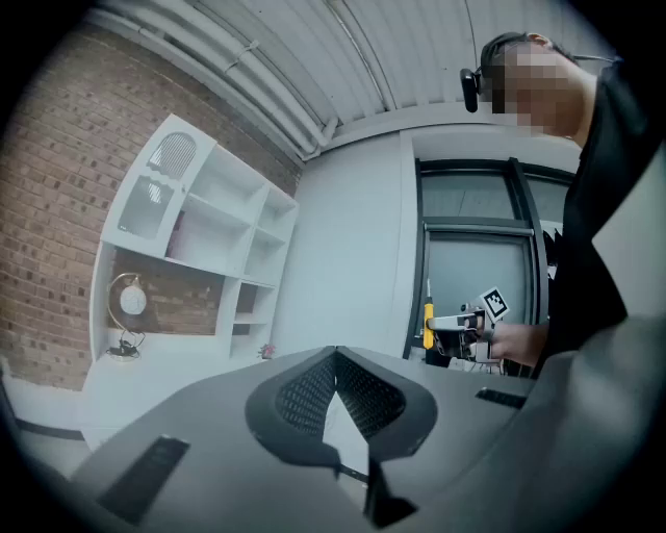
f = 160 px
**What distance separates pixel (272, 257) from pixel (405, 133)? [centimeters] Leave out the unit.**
157

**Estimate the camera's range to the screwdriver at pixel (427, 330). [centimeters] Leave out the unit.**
30

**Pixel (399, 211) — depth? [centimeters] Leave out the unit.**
97

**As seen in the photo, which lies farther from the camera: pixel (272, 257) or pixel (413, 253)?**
pixel (272, 257)

